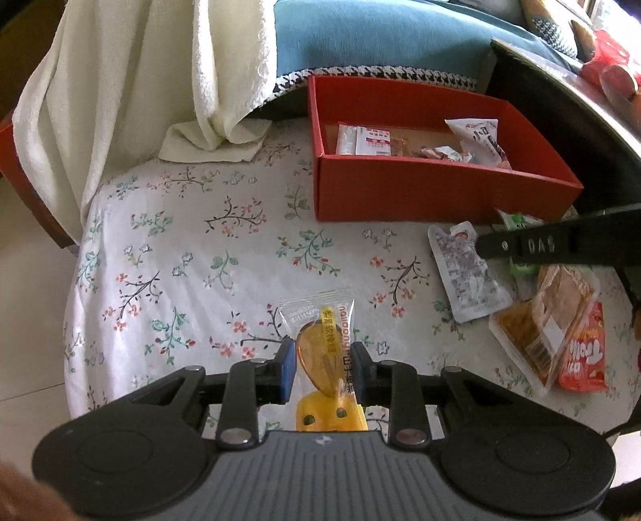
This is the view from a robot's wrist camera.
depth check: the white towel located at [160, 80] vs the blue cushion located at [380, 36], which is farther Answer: The blue cushion.
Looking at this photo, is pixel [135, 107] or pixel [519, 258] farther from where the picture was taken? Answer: Pixel [135, 107].
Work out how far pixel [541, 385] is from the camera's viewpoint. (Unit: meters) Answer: 0.190 m.
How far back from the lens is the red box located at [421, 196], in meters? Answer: 0.236 m.
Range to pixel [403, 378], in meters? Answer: 0.090 m.
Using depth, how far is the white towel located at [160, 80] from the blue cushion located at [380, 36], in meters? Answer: 0.264 m.
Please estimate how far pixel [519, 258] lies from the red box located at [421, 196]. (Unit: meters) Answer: 0.096 m.
